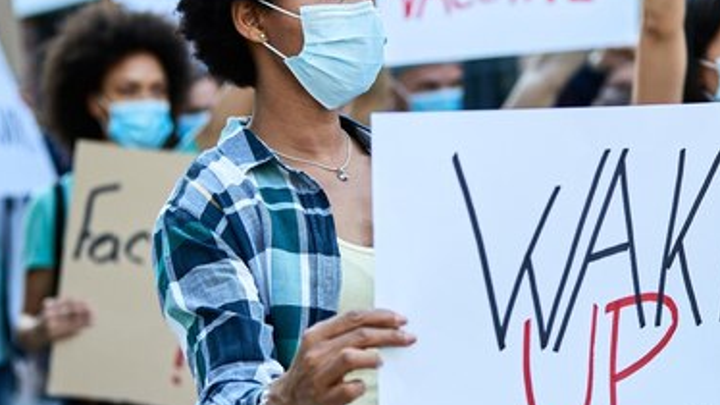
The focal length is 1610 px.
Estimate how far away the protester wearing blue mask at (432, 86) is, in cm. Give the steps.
Opposite edges: (394, 86), (463, 86)
Real span ≈ 20.8 cm
Apparent span = 463 − 394 = 69 px
Distance from the camera = focal length × real span / apparent span = 1610 × 20.8 / 69 = 485.3 cm
